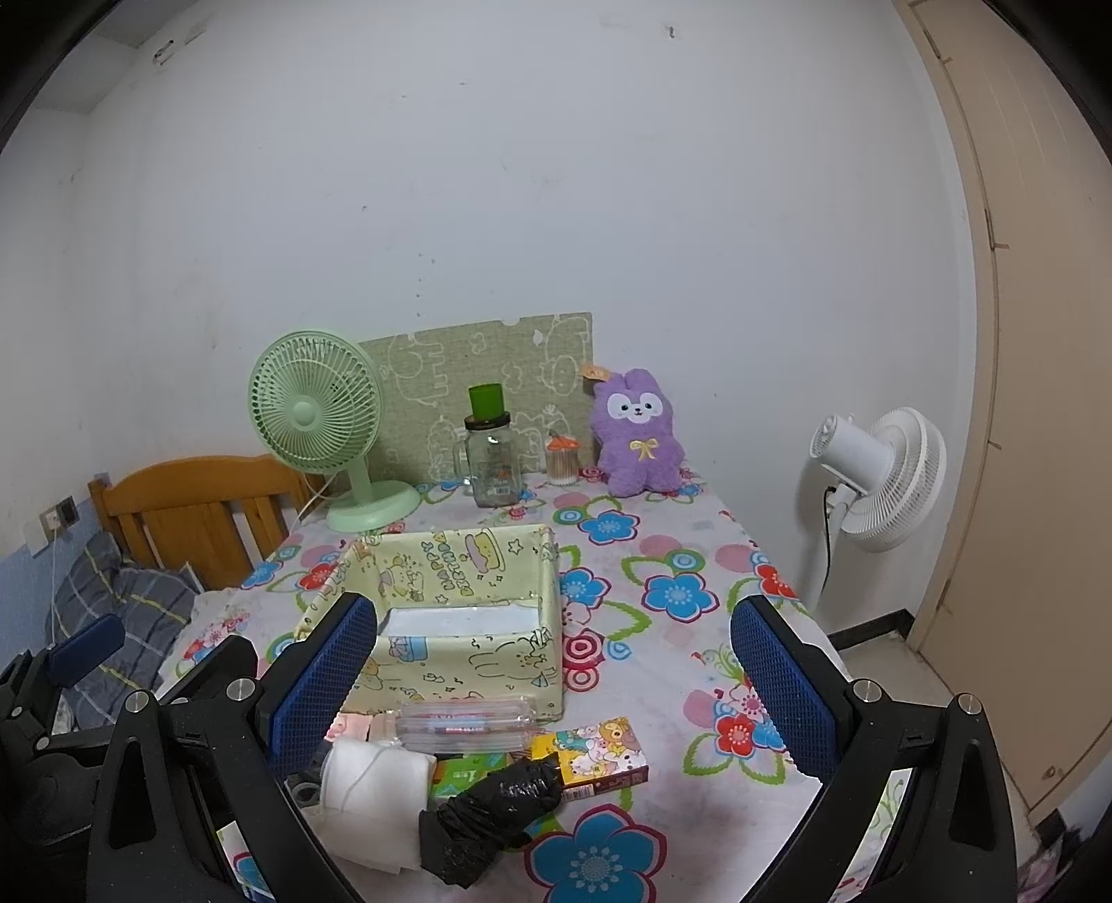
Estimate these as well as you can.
If this photo were mirrored by mistake, on which side of the white floor fan would the purple plush bunny appear, right or left? Return JSON.
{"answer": "right"}
If you reflected this image in a mirror held along its bottom edge, would the reflection show the white floor fan to the right or left of the purple plush bunny? Return JSON.
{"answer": "right"}
